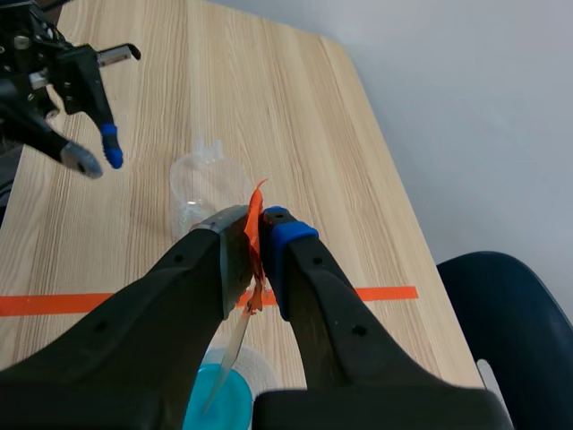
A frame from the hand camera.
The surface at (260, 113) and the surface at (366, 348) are 60.8 centimeters apart.
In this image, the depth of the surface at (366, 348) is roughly 6.0 centimeters.
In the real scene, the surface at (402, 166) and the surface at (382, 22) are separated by 39.4 centimeters, point to point.
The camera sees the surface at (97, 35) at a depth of 57.2 centimeters.
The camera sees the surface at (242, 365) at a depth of 39.2 centimeters.
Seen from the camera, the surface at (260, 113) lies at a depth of 63.0 centimeters.
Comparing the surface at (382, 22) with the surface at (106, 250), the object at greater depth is the surface at (382, 22).
